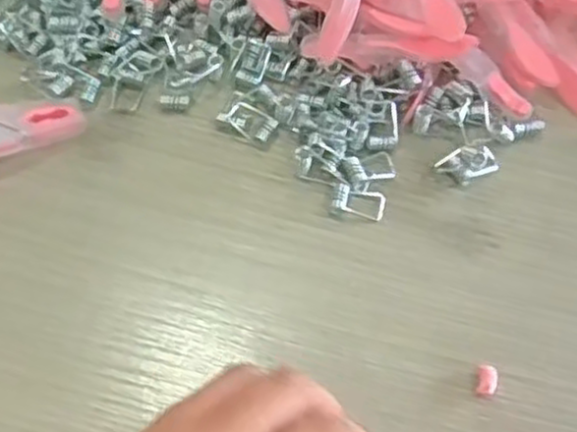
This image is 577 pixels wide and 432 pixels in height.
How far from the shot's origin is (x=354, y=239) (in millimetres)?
326

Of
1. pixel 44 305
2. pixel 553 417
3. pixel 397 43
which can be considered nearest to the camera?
pixel 553 417

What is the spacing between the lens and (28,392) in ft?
0.972

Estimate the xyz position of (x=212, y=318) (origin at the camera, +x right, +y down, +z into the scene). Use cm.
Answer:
(-3.0, 4.1, 30.4)

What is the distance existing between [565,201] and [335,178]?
0.103m

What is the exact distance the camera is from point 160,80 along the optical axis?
14.48 inches

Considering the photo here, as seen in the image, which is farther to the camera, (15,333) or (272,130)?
(272,130)

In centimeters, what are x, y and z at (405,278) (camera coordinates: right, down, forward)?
(4.9, 2.6, 31.6)

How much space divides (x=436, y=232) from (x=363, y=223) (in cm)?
3.2

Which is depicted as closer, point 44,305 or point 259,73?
point 44,305

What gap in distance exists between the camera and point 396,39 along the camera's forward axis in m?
0.348

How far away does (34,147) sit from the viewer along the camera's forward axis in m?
0.340

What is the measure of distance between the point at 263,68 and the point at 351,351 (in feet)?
0.480

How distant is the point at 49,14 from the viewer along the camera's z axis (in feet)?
1.252

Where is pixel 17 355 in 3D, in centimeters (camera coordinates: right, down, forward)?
(-10.8, 5.6, 30.3)

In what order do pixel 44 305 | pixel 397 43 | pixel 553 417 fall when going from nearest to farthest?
pixel 553 417 → pixel 44 305 → pixel 397 43

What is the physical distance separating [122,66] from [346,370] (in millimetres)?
184

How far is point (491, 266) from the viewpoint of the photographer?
1.043 feet

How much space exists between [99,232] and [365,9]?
0.159 metres

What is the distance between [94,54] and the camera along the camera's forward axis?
0.371 metres

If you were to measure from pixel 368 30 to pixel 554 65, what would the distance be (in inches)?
3.62

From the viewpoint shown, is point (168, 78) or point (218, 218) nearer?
point (218, 218)

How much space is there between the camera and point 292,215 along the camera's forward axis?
0.330 m
